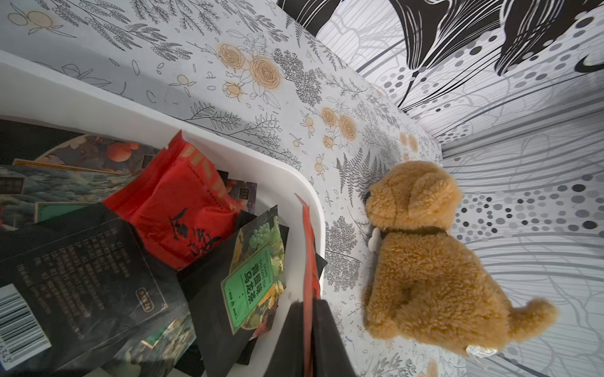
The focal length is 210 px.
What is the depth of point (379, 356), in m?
0.30
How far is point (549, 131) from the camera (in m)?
0.47
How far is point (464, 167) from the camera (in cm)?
57.4
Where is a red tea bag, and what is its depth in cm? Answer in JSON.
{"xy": [177, 204], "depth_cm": 11.7}
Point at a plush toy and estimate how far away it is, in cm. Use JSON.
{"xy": [437, 301], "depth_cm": 23.5}
